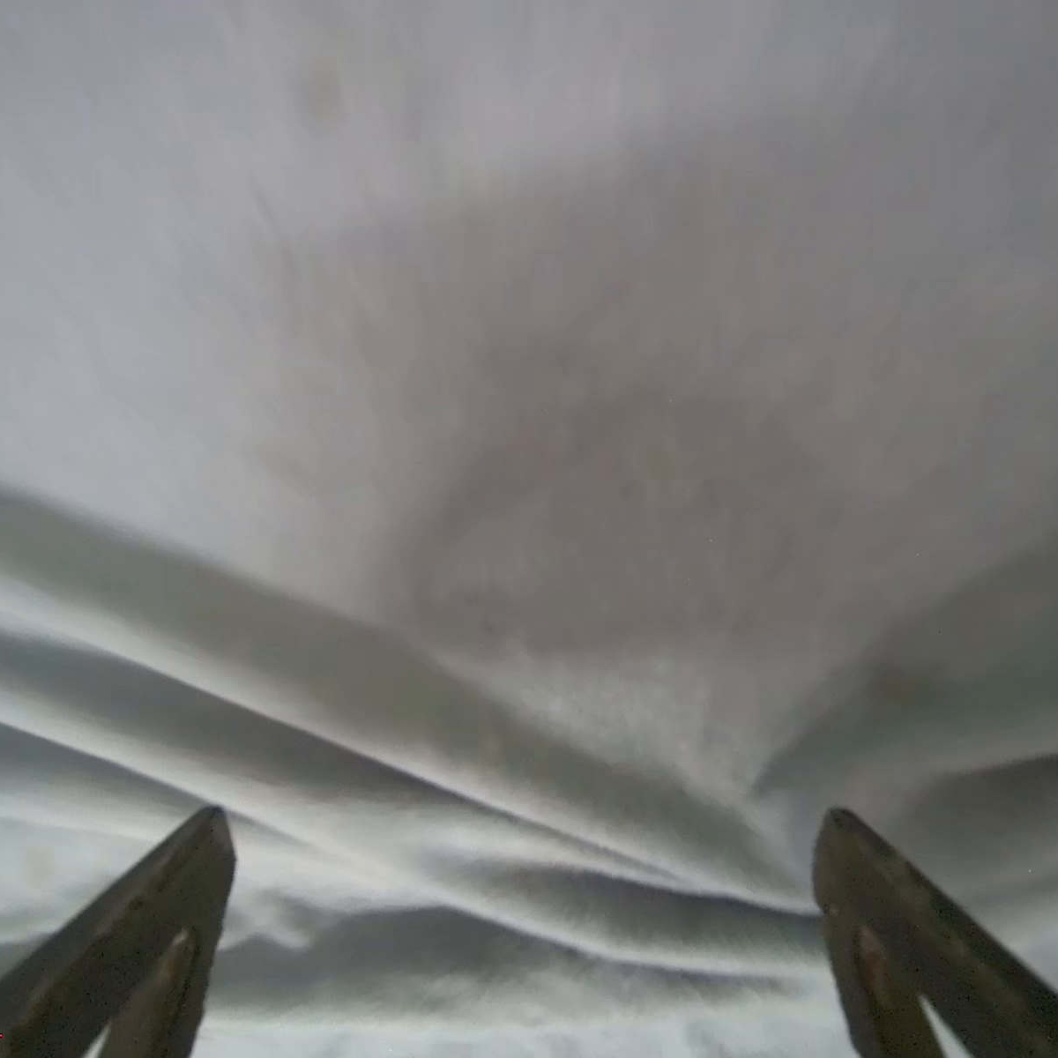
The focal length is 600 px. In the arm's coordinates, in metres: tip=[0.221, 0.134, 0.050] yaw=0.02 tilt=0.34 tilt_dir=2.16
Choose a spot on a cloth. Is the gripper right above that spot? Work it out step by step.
Cloth: pixel (531, 446)
Where the gripper would land: (550, 735)
Gap right in the image ≈ -0.004 m
Gap up in the image ≈ 0.059 m
Image right, in the arm's axes = (cos(yaw), sin(yaw)) = (cos(0.02), sin(0.02)) = (1.000, 0.020)
Image up, in the arm's axes = (-sin(yaw), cos(yaw)) = (-0.020, 1.000)
Move = gap right × image right + gap up × image up = -0.004 × (1.000, 0.020) + 0.059 × (-0.020, 1.000) = (-0.005, 0.059) m
Target = tip + move = (0.221, 0.134) + (-0.005, 0.059) = (0.216, 0.193) m
Distance to move = √((-0.005)² + 0.059²) = 0.059 m
Lined up (within 0.02 m)? 0.059 ≥ 0.02, so no
